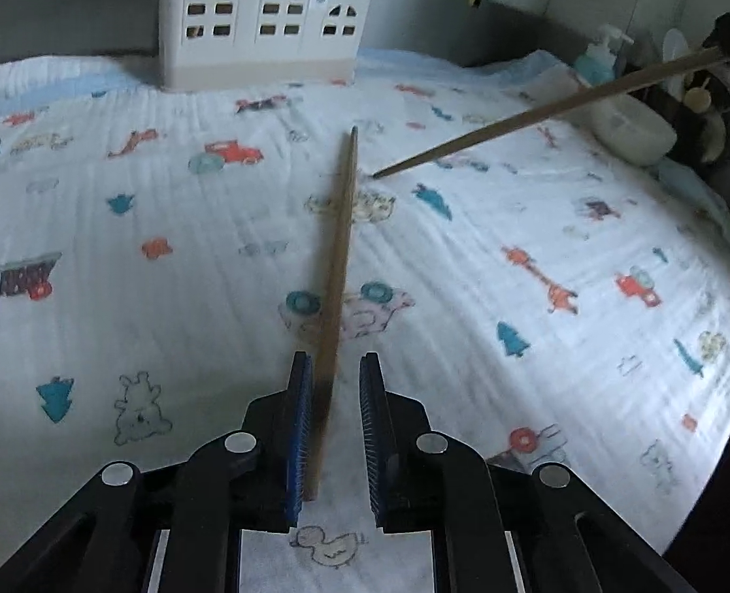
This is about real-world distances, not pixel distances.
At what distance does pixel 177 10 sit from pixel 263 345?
26.5cm

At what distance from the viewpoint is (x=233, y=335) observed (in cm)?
14.3

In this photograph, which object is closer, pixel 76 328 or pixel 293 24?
pixel 76 328

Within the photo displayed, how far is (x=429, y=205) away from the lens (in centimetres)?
22.5

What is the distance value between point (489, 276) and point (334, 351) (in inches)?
3.69

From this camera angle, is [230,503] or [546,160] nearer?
[230,503]

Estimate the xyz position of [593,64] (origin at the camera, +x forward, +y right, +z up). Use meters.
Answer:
(0.432, 0.332, 0.317)

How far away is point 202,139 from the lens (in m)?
0.228

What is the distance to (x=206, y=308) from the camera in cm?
14.8

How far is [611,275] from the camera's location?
224 millimetres

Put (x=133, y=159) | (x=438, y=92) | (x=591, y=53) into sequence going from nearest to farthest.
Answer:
(x=133, y=159), (x=438, y=92), (x=591, y=53)

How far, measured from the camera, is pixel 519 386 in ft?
0.508

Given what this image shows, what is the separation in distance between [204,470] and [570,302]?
19.4cm

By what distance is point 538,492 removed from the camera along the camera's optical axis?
0.064m

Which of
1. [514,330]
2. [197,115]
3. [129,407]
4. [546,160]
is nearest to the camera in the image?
[129,407]

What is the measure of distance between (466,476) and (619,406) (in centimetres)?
13.3

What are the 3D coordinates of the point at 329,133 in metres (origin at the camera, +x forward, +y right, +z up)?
(0.261, -0.023, 0.112)

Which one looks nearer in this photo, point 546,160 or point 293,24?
point 293,24

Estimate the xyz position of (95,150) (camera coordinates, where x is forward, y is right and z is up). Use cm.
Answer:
(20.0, -17.0, 9.0)

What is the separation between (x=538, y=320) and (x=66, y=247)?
227 millimetres

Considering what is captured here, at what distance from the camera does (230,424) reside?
0.396 feet

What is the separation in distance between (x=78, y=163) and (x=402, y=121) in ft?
0.798

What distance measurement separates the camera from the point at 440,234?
0.209 meters
